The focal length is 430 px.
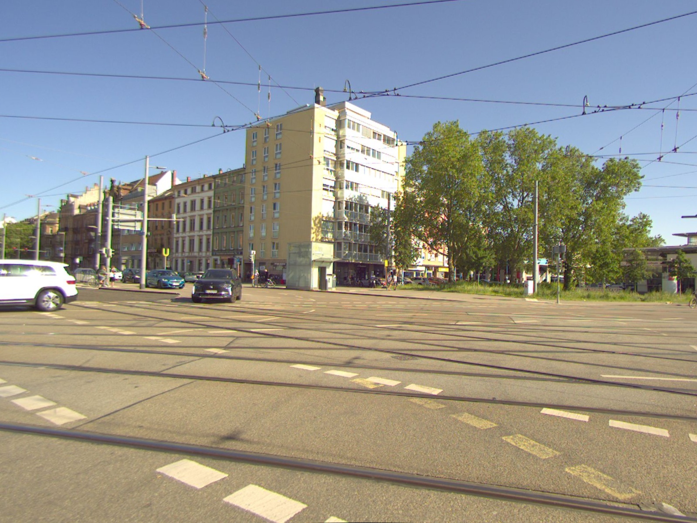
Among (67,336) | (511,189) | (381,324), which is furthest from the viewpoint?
(511,189)

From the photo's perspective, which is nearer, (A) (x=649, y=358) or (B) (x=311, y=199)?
(A) (x=649, y=358)

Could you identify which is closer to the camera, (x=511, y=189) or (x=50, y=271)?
(x=50, y=271)

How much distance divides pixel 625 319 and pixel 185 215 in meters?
75.6

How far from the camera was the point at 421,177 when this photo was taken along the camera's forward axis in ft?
174

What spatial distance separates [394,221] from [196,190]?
130 ft

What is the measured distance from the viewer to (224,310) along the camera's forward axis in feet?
48.7

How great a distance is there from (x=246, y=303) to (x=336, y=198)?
42.5 meters

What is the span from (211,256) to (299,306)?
5908 centimetres

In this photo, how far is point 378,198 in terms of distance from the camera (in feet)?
211

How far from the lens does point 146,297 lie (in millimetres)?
21095

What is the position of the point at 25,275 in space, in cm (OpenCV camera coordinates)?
(-1043, 42, 1430)

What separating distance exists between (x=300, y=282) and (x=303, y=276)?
748mm

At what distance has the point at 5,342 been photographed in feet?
25.8

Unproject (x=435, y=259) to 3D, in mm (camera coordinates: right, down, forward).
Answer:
(16193, -317, 78746)

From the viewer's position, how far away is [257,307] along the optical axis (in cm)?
1660

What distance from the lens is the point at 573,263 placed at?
5561cm

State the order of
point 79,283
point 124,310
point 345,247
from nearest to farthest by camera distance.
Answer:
point 124,310 → point 79,283 → point 345,247

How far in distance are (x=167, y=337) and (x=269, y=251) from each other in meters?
53.5

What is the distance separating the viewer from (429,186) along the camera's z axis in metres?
51.9

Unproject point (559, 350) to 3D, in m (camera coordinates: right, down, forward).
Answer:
(4.11, 1.67, 8.17)

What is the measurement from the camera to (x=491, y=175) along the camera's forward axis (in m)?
51.9

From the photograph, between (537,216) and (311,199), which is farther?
(311,199)
